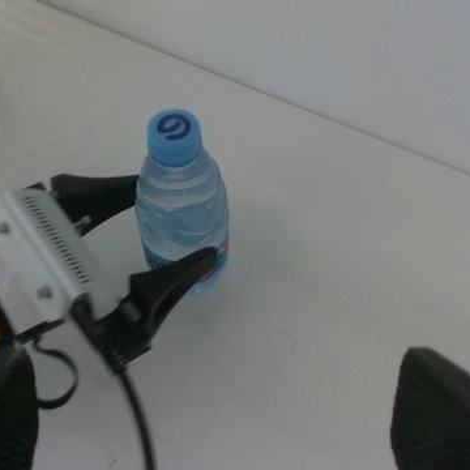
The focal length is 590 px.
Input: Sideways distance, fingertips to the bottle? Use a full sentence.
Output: The left/right displacement of the bottle relative to the tool tip is 0.007 m to the left.
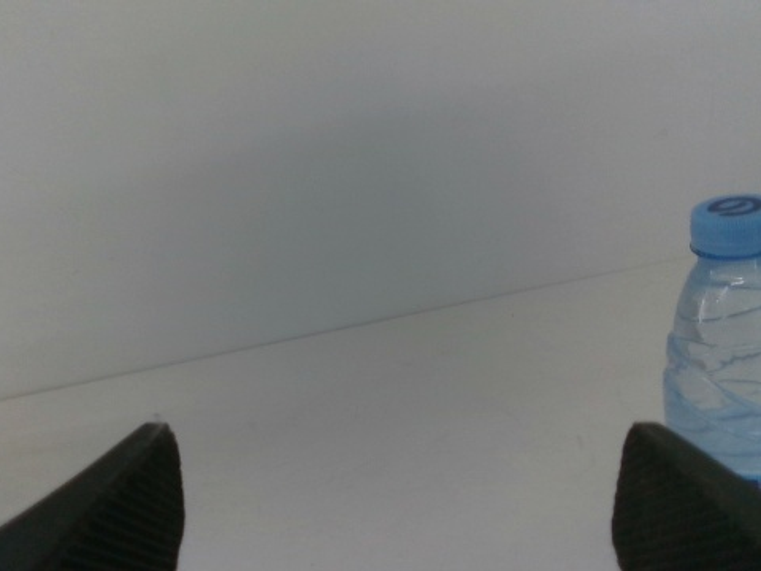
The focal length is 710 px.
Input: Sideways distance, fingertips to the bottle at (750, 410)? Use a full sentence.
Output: The left/right displacement of the bottle at (750, 410) relative to the tool tip is 0.143 m to the right.
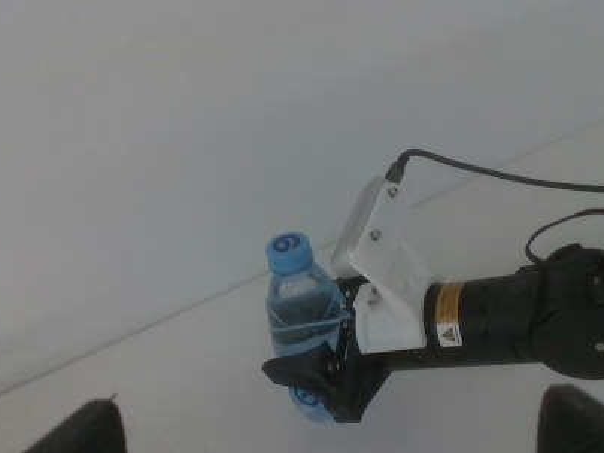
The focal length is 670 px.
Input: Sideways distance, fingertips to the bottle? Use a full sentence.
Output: The left/right displacement of the bottle relative to the tool tip is 0.007 m to the left.
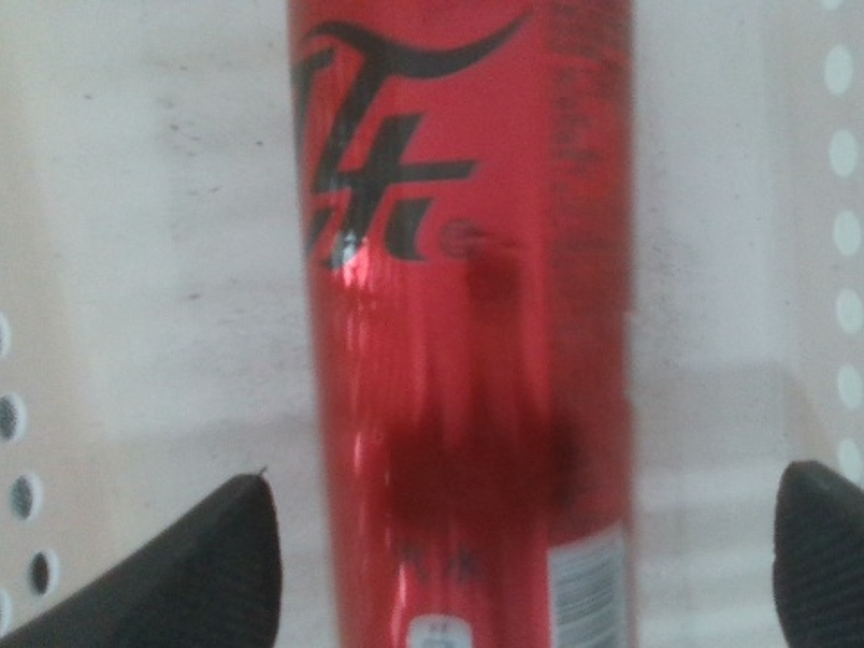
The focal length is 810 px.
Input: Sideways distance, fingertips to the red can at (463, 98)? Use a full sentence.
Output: The left/right displacement of the red can relative to the tool tip is 0.010 m to the left.
